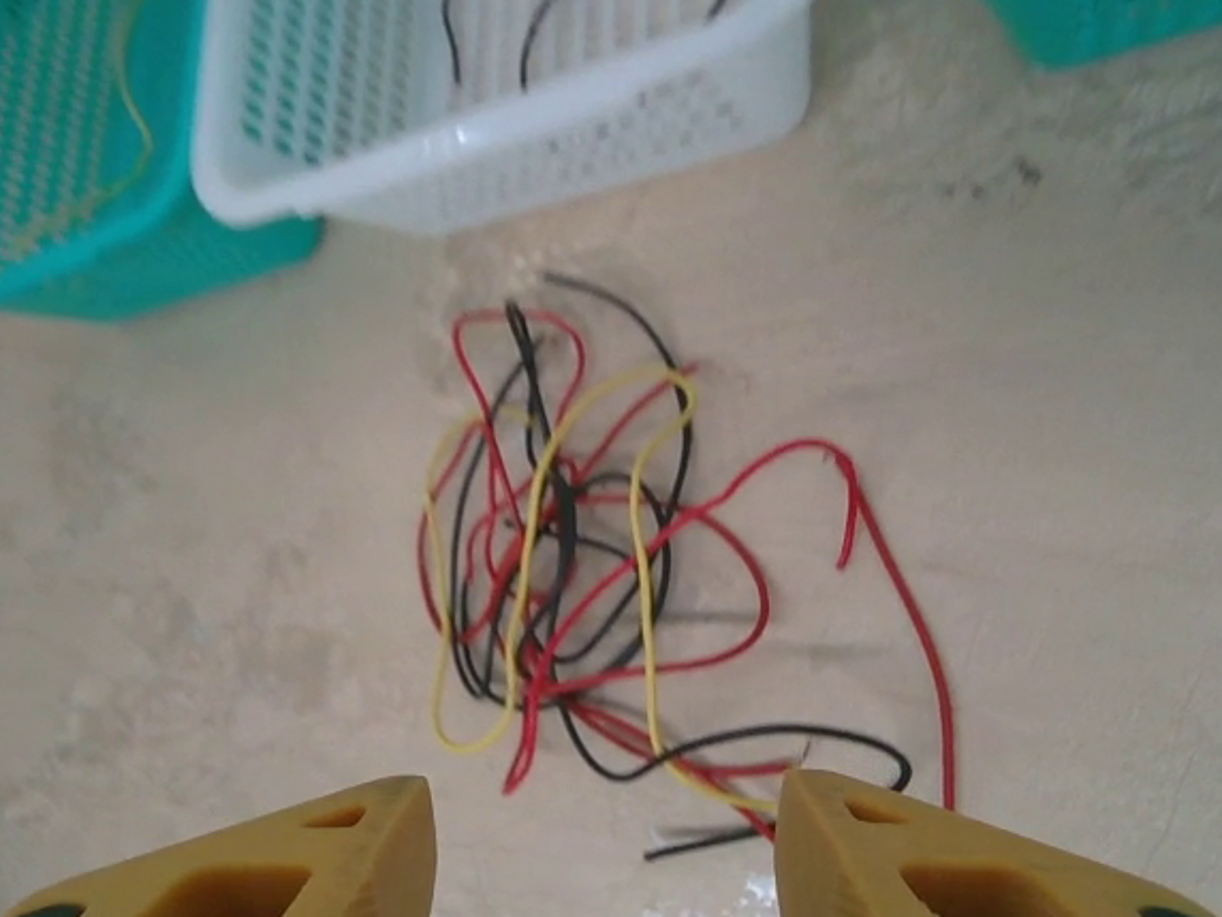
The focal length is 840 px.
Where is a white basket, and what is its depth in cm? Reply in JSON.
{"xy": [332, 107], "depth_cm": 38.5}
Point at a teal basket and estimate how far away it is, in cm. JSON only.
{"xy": [60, 208], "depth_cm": 53.4}
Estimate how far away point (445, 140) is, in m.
0.276
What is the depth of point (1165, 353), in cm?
25.8
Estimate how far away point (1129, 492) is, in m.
0.256
